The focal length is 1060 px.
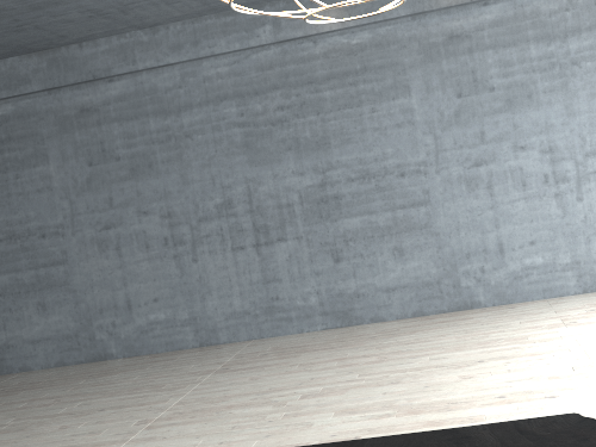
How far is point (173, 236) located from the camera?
46.7 feet

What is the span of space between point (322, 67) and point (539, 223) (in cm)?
340

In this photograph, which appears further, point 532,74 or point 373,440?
point 532,74

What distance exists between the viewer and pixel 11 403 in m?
11.8

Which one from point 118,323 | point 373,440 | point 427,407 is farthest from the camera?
point 118,323

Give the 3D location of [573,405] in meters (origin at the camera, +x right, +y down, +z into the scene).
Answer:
(1.91, 1.27, 7.49)

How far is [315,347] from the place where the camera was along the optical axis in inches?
491

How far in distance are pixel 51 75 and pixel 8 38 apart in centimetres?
126

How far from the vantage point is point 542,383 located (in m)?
8.42

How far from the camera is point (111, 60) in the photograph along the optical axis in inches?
554

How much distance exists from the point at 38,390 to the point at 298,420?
5174 mm

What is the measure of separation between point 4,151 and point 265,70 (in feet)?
12.6

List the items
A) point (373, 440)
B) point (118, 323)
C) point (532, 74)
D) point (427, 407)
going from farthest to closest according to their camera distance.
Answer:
point (118, 323) → point (532, 74) → point (427, 407) → point (373, 440)

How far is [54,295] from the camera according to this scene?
1453 cm

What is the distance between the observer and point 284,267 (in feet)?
46.1

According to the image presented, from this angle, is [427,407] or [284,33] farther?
[284,33]

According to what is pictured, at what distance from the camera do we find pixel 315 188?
549 inches

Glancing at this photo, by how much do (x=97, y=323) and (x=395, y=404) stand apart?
6.96m

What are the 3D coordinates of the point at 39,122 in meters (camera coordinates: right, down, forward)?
(-3.57, -1.41, 14.44)

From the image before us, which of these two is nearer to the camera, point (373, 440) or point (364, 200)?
point (373, 440)

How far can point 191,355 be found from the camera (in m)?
13.5

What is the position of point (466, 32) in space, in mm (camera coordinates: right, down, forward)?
(2108, -2396, 13575)

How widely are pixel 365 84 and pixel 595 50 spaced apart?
2.82m
